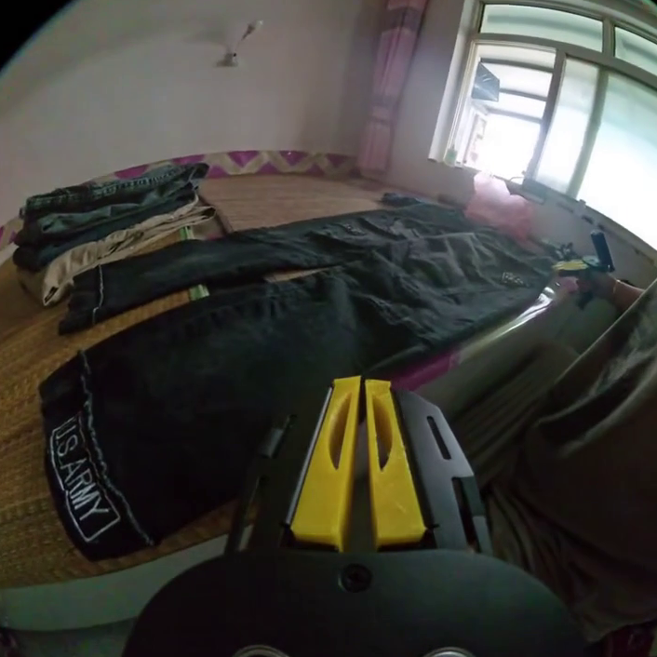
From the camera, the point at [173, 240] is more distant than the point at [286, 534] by 0.471 metres.
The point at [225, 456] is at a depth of 0.168 metres.
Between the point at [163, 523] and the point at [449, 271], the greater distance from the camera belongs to the point at [449, 271].
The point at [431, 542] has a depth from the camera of 0.047 metres.
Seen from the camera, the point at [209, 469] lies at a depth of 0.160 metres.
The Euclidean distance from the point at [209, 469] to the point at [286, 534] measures 0.136 metres.
